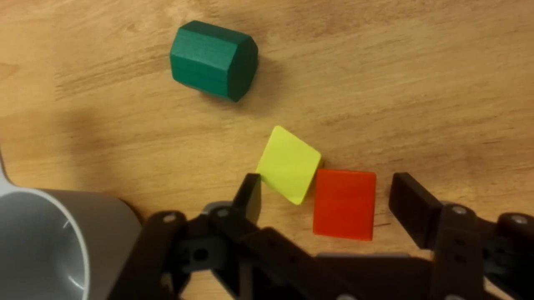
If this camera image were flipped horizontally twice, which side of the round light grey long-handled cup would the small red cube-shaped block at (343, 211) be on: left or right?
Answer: right
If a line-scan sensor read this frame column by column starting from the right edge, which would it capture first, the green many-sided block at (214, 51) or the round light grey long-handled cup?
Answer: the green many-sided block
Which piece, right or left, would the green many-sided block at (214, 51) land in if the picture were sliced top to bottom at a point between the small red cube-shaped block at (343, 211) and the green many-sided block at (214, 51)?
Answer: left
